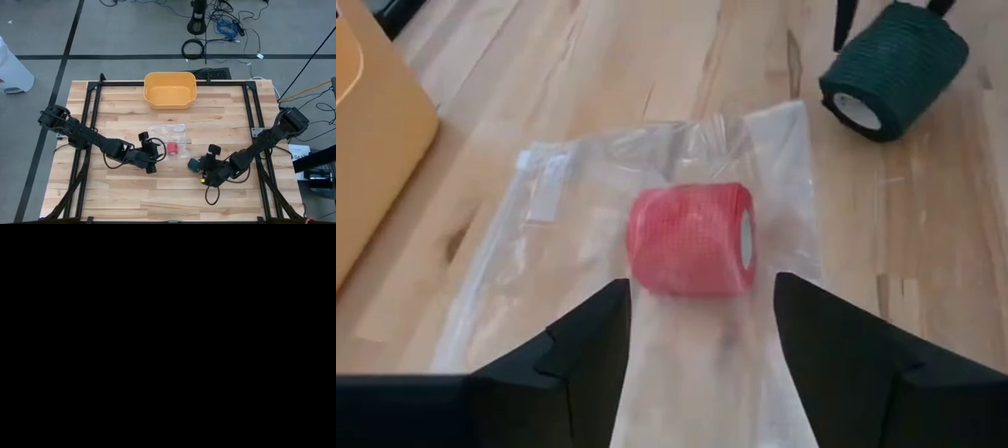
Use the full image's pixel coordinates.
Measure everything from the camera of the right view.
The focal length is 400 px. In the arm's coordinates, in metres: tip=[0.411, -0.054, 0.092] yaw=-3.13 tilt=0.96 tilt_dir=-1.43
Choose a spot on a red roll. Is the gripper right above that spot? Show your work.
Red roll: at (690, 236)
Going straight down, the gripper lands at: (725, 386)
Error right in the image ≈ -0.008 m
Error up in the image ≈ 0.055 m
Image right, in the arm's axes = (cos(yaw), sin(yaw)) = (cos(-3.13), sin(-3.13)) = (-1.000, -0.012)
Image up, in the arm's axes = (-sin(yaw), cos(yaw)) = (0.012, -1.000)
Move = error right × image right + error up × image up = -0.008 × (-1.000, -0.012) + 0.055 × (0.012, -1.000) = (0.009, -0.055) m
Target = tip + move = (0.411, -0.054) + (0.009, -0.055) = (0.420, -0.109) m
Length of the move = √(0.009² + (-0.055)²) = 0.056 m
Lined up (within 0.02 m)? 0.056 ≥ 0.02, so no
